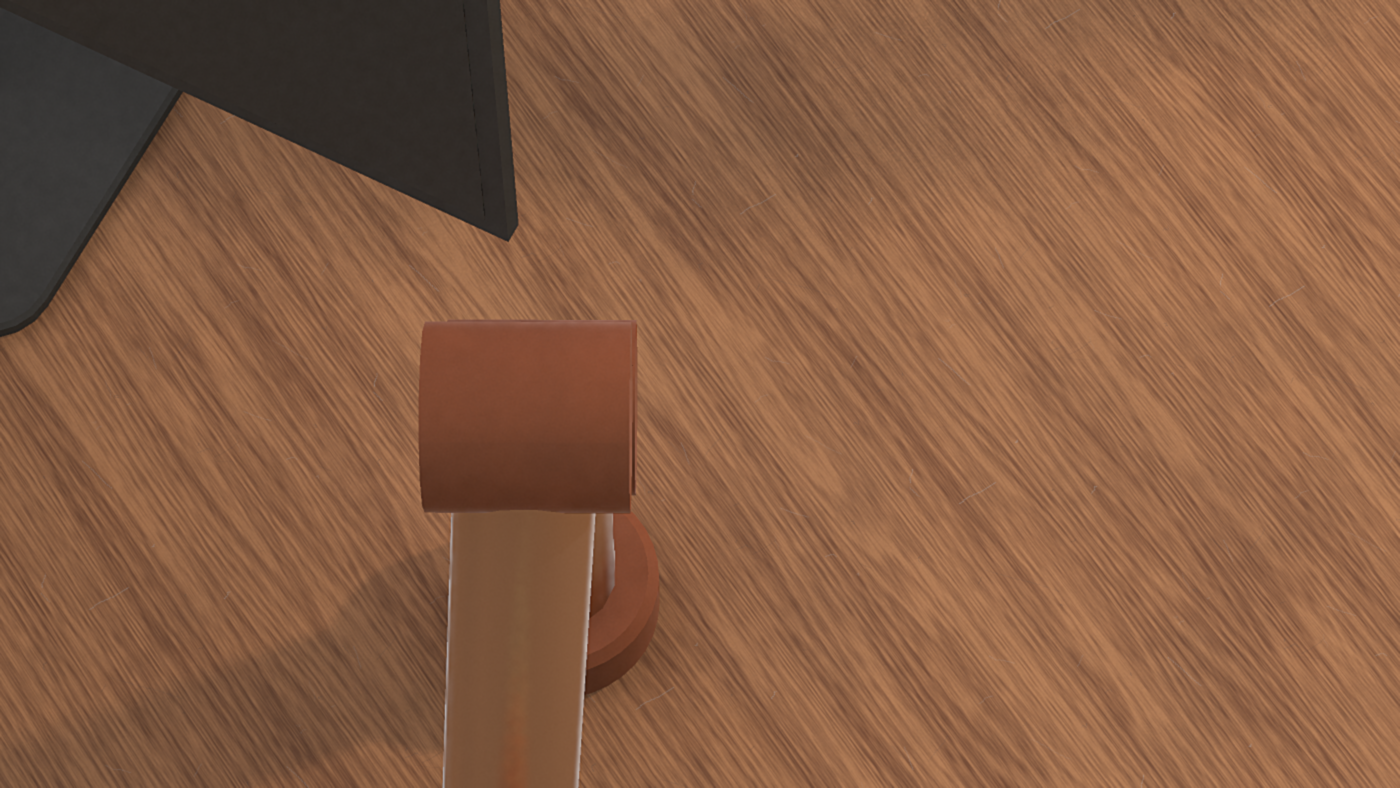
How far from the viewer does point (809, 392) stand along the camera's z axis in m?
1.63

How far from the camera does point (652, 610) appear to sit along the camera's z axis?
1557 mm

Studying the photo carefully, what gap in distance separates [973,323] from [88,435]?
34.9 cm

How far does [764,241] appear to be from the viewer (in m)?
1.65

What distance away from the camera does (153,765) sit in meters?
1.56

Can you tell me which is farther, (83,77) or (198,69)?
(83,77)

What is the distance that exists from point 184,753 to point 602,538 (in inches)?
7.62

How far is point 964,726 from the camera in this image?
157.2cm

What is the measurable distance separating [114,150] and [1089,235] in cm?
39.0

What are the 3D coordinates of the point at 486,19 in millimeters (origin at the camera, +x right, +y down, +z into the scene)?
(-70, -122, 1360)

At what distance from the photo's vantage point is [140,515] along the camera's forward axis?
160.6 cm

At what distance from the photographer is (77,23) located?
5.008ft

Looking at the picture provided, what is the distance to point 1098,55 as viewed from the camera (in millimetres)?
1688

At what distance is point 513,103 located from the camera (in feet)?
5.51

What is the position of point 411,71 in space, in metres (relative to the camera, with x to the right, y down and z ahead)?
(-0.099, -0.110, 1.422)

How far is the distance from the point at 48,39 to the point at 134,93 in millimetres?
44

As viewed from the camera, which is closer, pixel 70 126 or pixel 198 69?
pixel 198 69

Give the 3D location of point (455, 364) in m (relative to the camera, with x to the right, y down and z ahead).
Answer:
(-0.075, -0.009, 1.273)

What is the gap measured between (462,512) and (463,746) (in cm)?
10.8

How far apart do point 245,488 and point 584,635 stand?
0.30 meters
